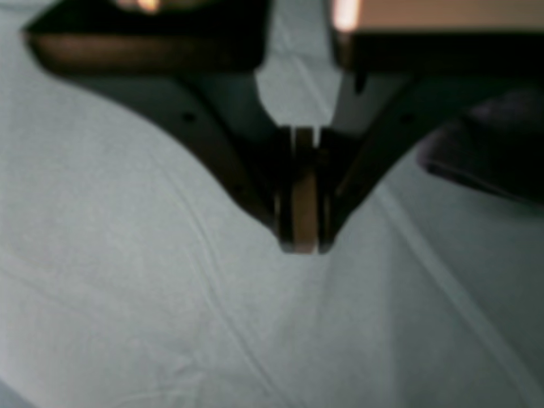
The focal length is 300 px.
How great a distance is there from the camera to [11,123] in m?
0.291

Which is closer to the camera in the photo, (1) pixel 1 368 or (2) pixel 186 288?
(2) pixel 186 288

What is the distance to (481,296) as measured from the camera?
0.169 m

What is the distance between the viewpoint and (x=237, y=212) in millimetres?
221

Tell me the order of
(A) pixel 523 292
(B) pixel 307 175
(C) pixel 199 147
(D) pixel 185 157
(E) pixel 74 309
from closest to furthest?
(C) pixel 199 147
(B) pixel 307 175
(A) pixel 523 292
(D) pixel 185 157
(E) pixel 74 309

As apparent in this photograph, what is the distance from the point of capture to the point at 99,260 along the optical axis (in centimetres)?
27.6

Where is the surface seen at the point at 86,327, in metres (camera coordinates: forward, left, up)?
(0.293, 0.168, -0.112)

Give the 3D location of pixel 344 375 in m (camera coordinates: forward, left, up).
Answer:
(0.208, -0.050, -0.120)

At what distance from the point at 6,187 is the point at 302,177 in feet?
1.095

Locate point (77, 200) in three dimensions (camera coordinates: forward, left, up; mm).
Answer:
(275, 165, 3)

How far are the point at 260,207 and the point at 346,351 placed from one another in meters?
0.162

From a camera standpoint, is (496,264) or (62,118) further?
(62,118)

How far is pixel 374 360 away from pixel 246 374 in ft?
0.329

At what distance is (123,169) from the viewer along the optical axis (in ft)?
0.827

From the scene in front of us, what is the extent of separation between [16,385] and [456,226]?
46.9 cm

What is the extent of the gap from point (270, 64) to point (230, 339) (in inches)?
8.01

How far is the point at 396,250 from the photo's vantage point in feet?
0.601

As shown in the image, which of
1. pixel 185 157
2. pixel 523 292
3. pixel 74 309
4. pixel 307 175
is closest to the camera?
pixel 307 175

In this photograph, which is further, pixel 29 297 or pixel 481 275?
pixel 29 297

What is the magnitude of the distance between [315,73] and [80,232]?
9.38 inches

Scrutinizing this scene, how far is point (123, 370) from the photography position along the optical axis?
285 mm

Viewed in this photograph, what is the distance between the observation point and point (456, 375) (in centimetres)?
18.0

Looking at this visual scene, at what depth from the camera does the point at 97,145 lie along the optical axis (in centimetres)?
25.8
